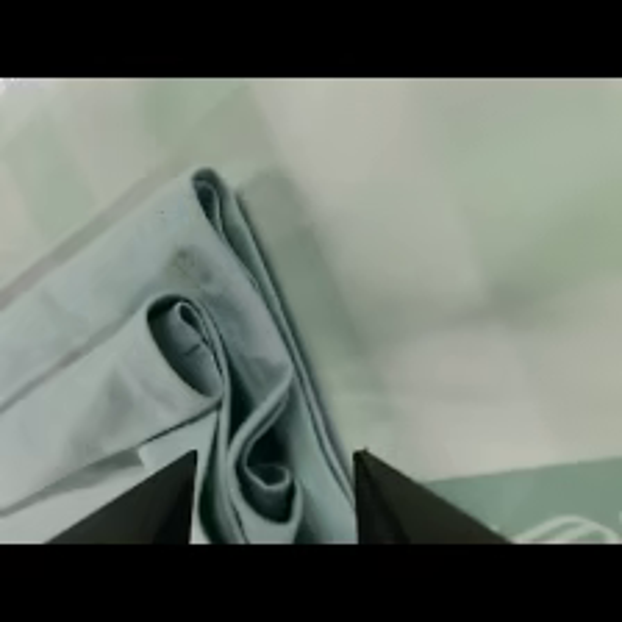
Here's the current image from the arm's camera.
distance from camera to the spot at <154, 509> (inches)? 6 inches
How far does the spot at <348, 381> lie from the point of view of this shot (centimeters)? 21 centimeters
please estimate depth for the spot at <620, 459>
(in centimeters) 17 centimeters
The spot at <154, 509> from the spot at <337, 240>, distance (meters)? 0.10 meters
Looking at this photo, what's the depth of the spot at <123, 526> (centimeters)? 14 centimeters
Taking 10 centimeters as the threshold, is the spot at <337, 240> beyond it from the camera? Yes
